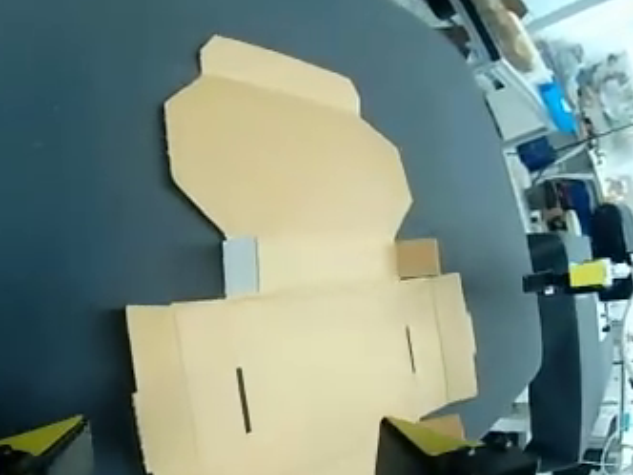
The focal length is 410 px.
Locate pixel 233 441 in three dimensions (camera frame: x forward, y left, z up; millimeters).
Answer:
(234, 51, -133)

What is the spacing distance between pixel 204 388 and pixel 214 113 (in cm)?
20.2

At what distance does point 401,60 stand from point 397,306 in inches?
14.86

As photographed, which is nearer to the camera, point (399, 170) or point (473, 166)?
point (399, 170)

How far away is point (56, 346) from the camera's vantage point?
178 millimetres

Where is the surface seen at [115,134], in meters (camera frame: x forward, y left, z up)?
(0.236, 0.129, 0.072)

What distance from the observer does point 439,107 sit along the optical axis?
1.943 ft

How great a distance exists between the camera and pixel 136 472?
0.186 metres

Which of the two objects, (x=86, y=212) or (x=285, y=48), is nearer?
(x=86, y=212)

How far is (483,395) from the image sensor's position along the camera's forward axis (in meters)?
0.476

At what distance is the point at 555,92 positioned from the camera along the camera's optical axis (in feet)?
5.360

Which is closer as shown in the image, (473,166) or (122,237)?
(122,237)

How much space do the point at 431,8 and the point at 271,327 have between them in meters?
3.835

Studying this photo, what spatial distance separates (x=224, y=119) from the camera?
0.978 feet

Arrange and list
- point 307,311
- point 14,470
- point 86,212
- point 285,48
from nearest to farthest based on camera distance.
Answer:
point 14,470 → point 86,212 → point 307,311 → point 285,48

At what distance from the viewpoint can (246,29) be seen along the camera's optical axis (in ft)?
1.151

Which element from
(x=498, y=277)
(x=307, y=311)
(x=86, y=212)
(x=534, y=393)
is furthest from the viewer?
(x=534, y=393)

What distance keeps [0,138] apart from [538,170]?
14.164 feet

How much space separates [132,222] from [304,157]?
0.550 feet

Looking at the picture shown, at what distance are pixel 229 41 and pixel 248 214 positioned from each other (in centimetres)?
16.3

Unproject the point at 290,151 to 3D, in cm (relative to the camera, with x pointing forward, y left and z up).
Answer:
(33.7, 2.0, 7.3)

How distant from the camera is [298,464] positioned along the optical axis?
0.262 meters

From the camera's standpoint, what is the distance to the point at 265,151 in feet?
1.044
